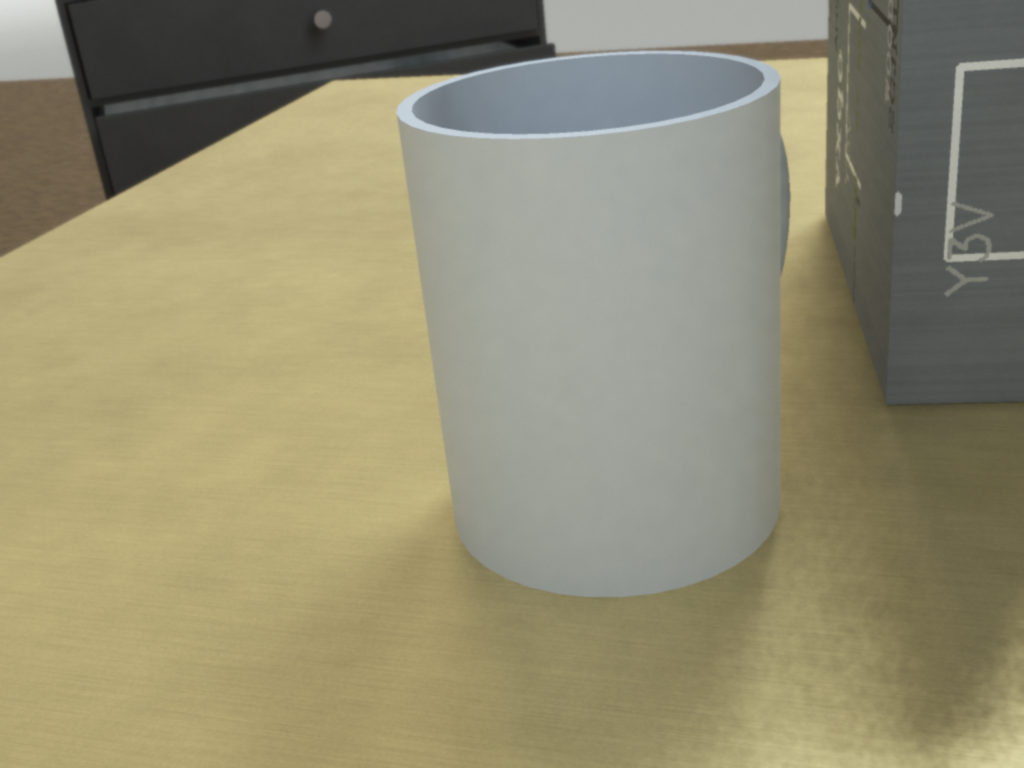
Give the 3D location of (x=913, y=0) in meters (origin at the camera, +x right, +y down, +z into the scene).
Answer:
(0.090, -0.086, 0.258)

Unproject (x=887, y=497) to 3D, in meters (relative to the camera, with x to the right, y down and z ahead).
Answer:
(0.086, 0.026, 0.264)

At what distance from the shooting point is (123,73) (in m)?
1.587

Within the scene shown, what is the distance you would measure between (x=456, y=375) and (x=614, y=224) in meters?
0.050

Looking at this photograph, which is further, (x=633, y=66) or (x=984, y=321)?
(x=984, y=321)

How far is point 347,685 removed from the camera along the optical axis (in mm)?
224

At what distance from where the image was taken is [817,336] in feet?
1.136

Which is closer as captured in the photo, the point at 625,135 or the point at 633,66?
the point at 625,135

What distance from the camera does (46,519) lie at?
294 mm

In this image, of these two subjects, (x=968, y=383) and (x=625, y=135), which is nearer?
(x=625, y=135)

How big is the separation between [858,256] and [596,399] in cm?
16.1

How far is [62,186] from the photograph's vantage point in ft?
11.594

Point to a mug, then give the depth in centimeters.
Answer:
(605, 311), 21.3 centimeters

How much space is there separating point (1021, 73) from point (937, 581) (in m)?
0.117

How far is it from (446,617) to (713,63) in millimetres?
131

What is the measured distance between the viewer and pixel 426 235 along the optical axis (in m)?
0.228

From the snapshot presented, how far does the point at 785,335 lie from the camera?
0.349m

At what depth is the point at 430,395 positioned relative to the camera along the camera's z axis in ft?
1.103
